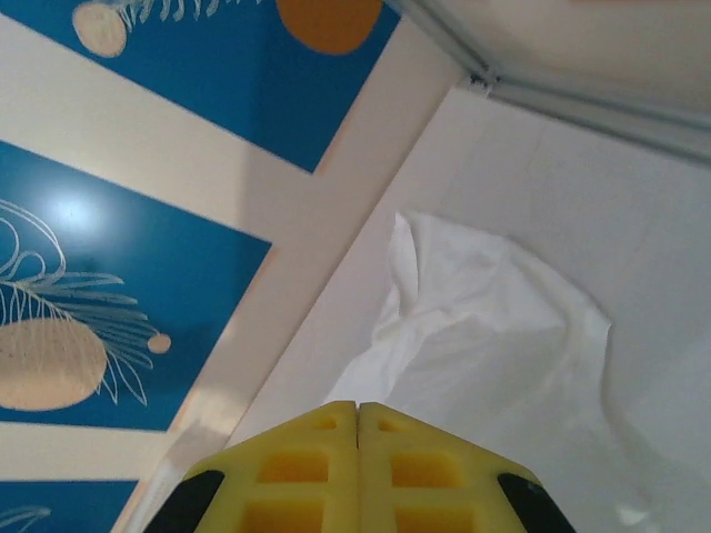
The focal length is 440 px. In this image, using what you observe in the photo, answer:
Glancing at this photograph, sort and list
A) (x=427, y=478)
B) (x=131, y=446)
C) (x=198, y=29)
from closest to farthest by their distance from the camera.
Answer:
1. (x=427, y=478)
2. (x=198, y=29)
3. (x=131, y=446)

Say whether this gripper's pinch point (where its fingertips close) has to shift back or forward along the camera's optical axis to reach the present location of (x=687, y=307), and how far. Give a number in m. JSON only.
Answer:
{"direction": "forward", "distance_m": 0.266}

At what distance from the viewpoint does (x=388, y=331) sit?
61.3cm

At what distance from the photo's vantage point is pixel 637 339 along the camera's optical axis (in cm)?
38.0

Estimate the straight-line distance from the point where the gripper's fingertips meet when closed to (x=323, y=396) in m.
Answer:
0.58

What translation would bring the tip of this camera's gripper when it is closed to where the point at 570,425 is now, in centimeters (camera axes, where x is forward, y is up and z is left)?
(30.7, -11.4, -19.9)

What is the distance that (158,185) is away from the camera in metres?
0.57

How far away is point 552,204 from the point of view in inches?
18.92

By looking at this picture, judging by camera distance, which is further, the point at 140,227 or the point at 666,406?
the point at 140,227

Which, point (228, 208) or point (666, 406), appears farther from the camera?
point (228, 208)

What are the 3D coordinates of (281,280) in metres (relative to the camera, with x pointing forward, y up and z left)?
(0.725, -0.023, 0.119)

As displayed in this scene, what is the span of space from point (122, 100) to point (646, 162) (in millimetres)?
568

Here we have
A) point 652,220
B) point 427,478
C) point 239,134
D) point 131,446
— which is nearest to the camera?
point 427,478

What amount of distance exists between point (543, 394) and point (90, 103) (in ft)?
1.92

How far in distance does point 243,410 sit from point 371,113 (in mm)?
589

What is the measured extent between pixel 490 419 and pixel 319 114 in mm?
449

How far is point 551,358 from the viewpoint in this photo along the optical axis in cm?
43.2

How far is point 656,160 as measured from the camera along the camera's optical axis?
0.41 metres

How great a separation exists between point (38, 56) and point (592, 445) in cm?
66.7

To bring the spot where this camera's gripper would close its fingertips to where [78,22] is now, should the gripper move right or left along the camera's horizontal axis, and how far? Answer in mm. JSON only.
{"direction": "left", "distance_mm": 291}

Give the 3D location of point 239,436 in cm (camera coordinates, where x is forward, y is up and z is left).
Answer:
(83.4, -32.7, 21.9)

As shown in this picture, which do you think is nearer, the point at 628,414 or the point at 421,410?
the point at 628,414

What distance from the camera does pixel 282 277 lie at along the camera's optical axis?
28.49 inches

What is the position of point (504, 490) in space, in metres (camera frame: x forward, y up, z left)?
(0.060, -0.031, -0.021)

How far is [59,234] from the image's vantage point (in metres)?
0.55

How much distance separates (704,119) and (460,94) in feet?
1.05

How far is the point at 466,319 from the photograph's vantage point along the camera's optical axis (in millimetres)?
523
